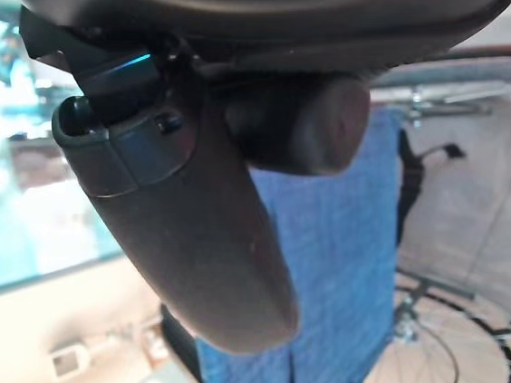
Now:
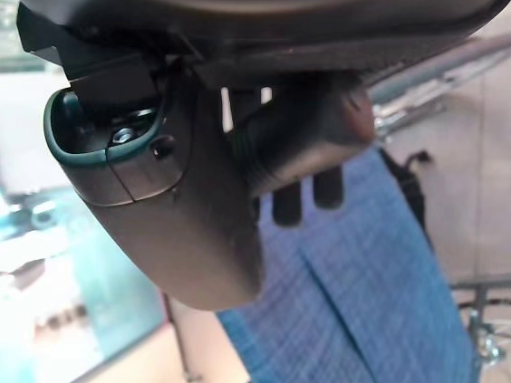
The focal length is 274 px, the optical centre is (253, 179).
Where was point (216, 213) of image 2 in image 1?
on the gripper
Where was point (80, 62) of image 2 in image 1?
on the gripper
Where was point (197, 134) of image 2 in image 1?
on the gripper
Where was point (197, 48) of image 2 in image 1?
on the gripper
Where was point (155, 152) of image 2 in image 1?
on the gripper
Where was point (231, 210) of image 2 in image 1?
on the gripper
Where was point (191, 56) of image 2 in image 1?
on the gripper
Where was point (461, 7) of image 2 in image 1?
on the gripper
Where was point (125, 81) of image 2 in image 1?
on the gripper
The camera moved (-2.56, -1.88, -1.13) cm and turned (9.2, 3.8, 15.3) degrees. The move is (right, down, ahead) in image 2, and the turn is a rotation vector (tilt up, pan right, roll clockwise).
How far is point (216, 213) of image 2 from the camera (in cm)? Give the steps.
Match in image 1: it moves with the camera, so can't triangulate
Depth ≈ 6.4 cm
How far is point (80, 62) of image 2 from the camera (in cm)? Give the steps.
Match in image 1: it moves with the camera, so can't triangulate
Depth ≈ 4.9 cm
